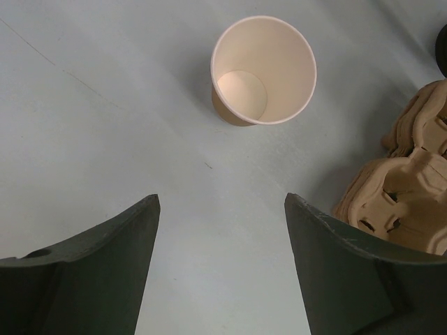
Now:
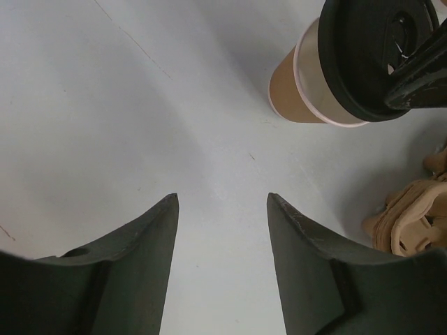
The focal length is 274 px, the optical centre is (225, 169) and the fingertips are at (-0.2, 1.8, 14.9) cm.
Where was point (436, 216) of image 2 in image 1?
[397, 191]
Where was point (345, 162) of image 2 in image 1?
[302, 156]
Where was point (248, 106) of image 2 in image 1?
[197, 120]
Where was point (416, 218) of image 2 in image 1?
[370, 197]
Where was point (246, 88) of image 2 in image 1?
[192, 103]
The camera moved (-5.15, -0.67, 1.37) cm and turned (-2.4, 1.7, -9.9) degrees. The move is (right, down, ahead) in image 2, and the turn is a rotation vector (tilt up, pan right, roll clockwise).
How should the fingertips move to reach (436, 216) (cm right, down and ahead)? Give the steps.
In image 1: (397, 191)
Lens distortion: small
Without the rotation = (397, 191) rotated by (2.4, -1.7, 9.9) degrees = (380, 207)
Disparity in x = 380 − 436 = -56 px
Pixels from centre = 380 − 225 = 155 px
Depth = (focal length × move right − pixels from centre × move ahead) / disparity = (274 × (-5.15) − 155 × 1.37) / (-56) = (-1411.1 − 212.35) / (-56) = -1623.45 / (-56) = 29.0 cm
Right of the camera ≈ 22.6 cm
Down from the camera ≈ 5.0 cm
Offset = (right, down, depth) − fingertips = (22.6, 5.0, 29.0) − (-0.2, 1.8, 14.9) = (22.8, 3.2, 14.1) cm
Between the fingers? no
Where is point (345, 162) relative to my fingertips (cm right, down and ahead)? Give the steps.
In image 1: (302, 156)
Lens distortion: small
Without the rotation = (302, 156) rotated by (2.4, -1.7, 9.9) degrees = (296, 157)
Disparity in x = 296 − 345 = -49 px
Pixels from centre = 296 − 225 = 71 px
Depth = (focal length × move right − pixels from centre × move ahead) / disparity = (274 × (-5.15) − 71 × 1.37) / (-49) = (-1411.1 − 97.27) / (-49) = -1508.37 / (-49) = 30.8 cm
Right of the camera = (x − centre x) × depth / focal length = (345 − 225) × 30.8 / 274 = 13.5 cm
Down from the camera = (y − centre y) × depth / focal length = (162 − 169) × 30.8 / 274 = -0.8 cm
Offset = (right, down, depth) − fingertips = (13.5, -0.8, 30.8) − (-0.2, 1.8, 14.9) = (13.7, -2.6, 15.9) cm
Between the fingers? no
